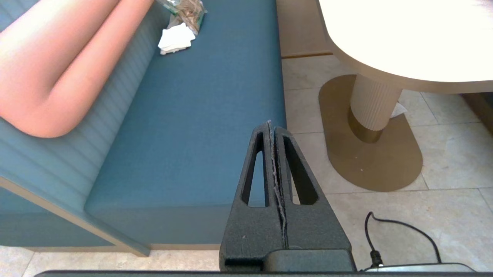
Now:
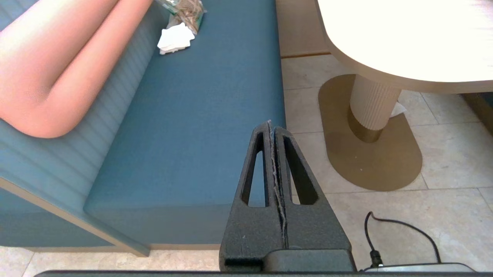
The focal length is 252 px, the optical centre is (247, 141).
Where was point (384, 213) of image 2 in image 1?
[385, 214]
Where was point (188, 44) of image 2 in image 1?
[188, 44]
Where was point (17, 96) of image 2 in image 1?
[19, 96]
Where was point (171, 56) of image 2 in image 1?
[172, 56]
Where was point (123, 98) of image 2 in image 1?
[124, 98]
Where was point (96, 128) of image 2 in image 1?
[96, 128]
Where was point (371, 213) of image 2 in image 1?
[371, 213]
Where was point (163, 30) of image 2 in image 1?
[164, 31]
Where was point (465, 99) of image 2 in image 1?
[466, 99]
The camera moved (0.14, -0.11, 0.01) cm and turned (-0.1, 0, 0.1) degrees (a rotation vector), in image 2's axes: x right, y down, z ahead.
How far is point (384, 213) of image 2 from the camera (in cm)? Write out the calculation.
In image 1: (385, 214)
Lens distortion: small
Without the rotation = (385, 214) rotated by (0.1, 0, -0.1) degrees = (385, 213)
Shift in x = 385 - 384 = 1 px, too small to triangulate
Estimated depth ≈ 104.8 cm
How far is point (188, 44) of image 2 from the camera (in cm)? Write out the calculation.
In image 1: (188, 44)
Lens distortion: small
Without the rotation = (188, 44) rotated by (0.1, 0, -0.1) degrees = (188, 44)
Shift in x = 188 - 188 = 0 px, too small to triangulate
Estimated depth ≈ 106.0 cm
